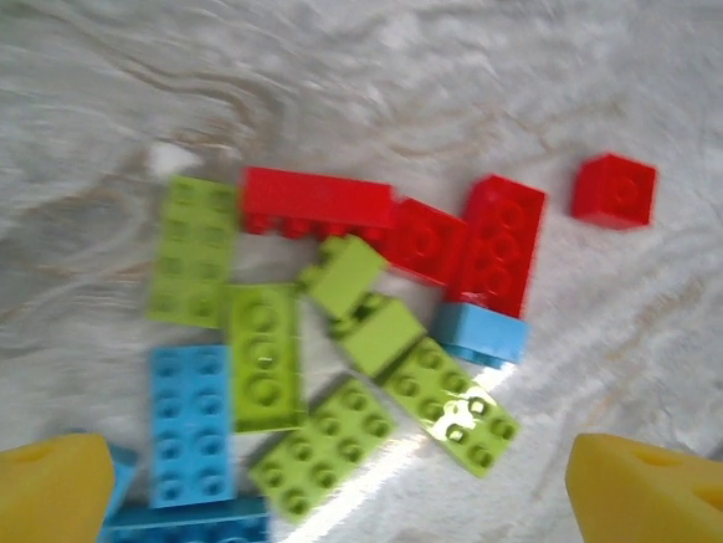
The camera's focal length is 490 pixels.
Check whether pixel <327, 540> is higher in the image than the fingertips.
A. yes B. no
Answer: B. no
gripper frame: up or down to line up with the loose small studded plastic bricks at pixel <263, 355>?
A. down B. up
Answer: A. down
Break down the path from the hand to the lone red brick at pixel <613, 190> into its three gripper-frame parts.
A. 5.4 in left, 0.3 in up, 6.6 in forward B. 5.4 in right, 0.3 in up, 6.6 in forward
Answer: B. 5.4 in right, 0.3 in up, 6.6 in forward
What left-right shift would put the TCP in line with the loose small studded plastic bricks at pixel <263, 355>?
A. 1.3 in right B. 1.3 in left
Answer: B. 1.3 in left
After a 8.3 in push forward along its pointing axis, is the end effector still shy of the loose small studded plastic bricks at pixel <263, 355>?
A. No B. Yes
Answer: A. No
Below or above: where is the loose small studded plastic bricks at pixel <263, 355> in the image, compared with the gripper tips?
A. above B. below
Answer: A. above
